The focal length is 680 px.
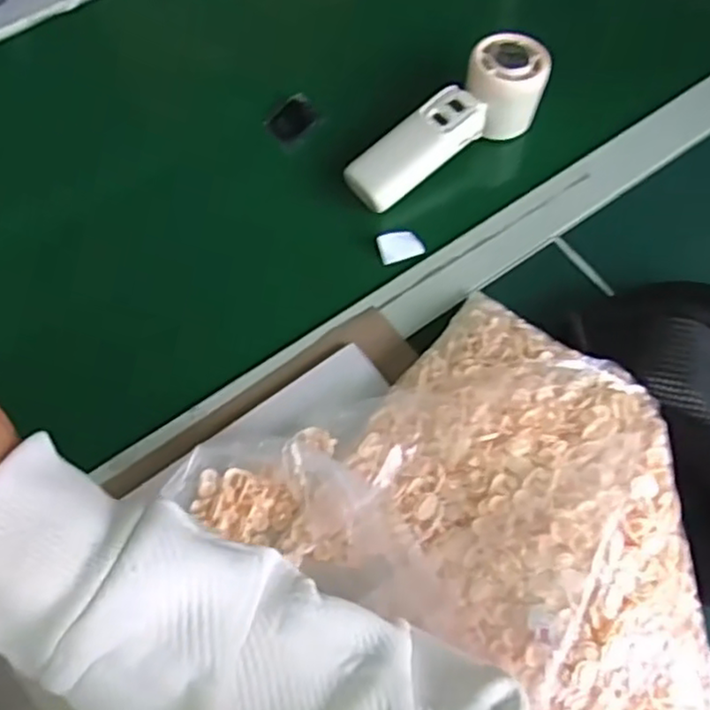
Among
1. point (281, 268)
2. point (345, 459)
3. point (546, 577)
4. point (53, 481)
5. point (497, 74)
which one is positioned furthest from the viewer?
point (281, 268)

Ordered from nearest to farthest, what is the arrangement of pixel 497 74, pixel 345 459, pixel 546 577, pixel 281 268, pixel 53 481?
pixel 53 481 → pixel 546 577 → pixel 345 459 → pixel 497 74 → pixel 281 268

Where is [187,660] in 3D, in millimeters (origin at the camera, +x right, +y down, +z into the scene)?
(-57, 104, 230)

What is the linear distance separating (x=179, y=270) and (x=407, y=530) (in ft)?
0.935

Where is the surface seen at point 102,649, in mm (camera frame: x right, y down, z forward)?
(-84, 98, 227)

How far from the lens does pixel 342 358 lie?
1.413 feet

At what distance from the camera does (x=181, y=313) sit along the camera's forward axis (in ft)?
1.778

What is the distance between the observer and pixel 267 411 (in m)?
0.410

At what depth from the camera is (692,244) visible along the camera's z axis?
1.566 ft

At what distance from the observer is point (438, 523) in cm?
38.0

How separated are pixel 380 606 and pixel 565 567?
9.9cm

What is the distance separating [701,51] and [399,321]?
17.56 inches

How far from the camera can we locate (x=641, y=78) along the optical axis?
0.679 meters

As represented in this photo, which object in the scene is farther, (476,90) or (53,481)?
(476,90)

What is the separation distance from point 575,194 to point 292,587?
36.2 centimetres

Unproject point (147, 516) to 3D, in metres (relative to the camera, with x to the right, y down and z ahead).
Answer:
(-0.076, 0.059, 0.248)

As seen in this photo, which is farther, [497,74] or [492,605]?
[497,74]

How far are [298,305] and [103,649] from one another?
1.185ft

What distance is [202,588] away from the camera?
0.238 meters

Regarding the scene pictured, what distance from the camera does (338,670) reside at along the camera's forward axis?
25.7cm

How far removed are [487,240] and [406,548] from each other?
0.228 meters

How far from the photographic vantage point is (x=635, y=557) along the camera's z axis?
13.70 inches

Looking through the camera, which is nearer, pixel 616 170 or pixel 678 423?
pixel 678 423
